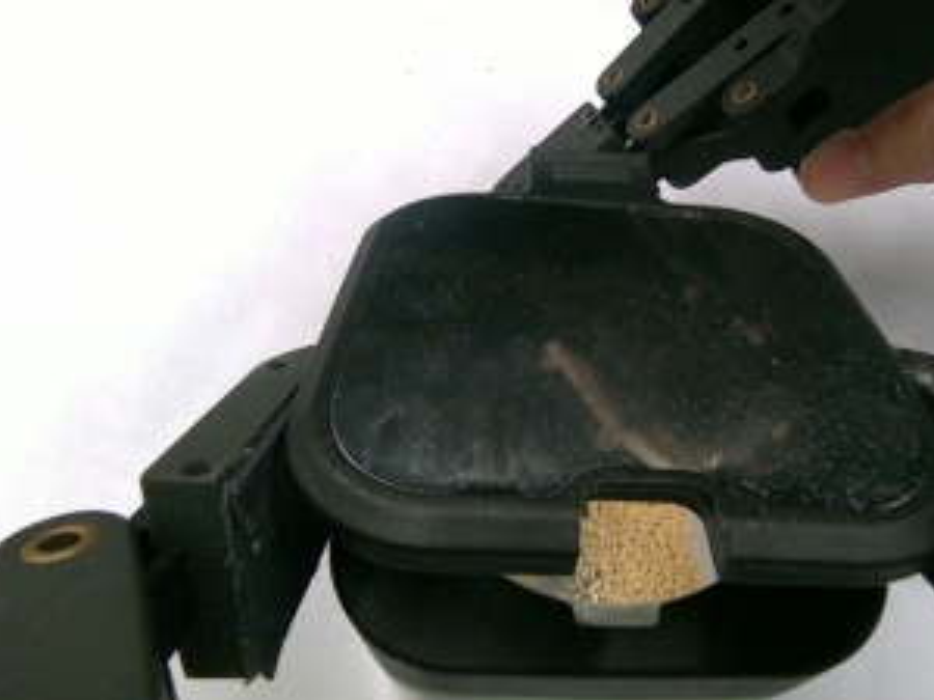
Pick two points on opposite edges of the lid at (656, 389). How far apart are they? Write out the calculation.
True size ~ 7.1 cm
Endpoints: (308, 379), (918, 398)
Size in the image = sqrt((918 - 308)**2 + (398 - 379)**2) = 610 px
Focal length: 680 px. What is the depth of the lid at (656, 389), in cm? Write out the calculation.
Distance = focal length * true size / size in the image = 680 * 7.1 / 610 = 7.9 cm
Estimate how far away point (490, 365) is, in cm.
7.8
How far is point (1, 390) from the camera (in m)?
0.184
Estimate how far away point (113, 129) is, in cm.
24.8
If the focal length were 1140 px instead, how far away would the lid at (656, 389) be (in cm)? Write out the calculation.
Distance = focal length * true size / size in the image = 1140 * 7.1 / 610 = 13.3 cm
